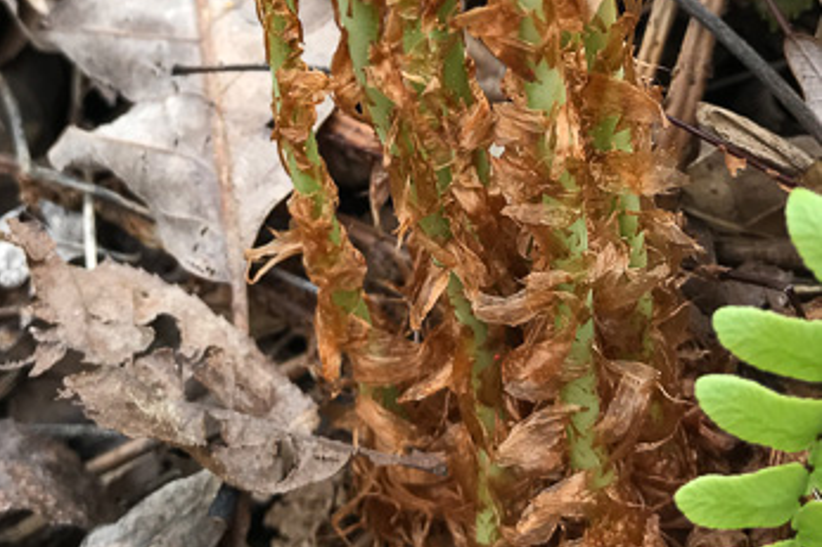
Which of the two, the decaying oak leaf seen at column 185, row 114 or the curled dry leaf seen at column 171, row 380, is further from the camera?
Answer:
The decaying oak leaf
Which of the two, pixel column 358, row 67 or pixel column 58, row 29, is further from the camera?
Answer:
Pixel column 58, row 29
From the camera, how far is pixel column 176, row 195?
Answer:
About 40 cm
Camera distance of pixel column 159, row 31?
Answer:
About 44 cm
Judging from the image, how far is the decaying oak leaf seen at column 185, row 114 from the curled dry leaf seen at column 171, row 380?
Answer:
About 8 cm
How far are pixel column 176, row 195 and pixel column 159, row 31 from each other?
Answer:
About 5 cm
